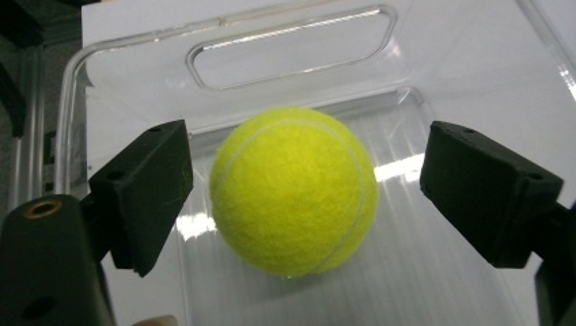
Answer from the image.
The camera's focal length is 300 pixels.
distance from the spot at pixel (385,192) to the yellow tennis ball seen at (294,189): 8.0 cm.
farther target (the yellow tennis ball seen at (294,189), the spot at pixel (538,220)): The yellow tennis ball seen at (294,189).
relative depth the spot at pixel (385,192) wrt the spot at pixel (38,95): -81.2 cm.
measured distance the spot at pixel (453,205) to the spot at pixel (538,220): 2.1 cm.
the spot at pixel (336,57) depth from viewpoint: 18.3 cm.
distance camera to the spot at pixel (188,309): 13.9 cm.
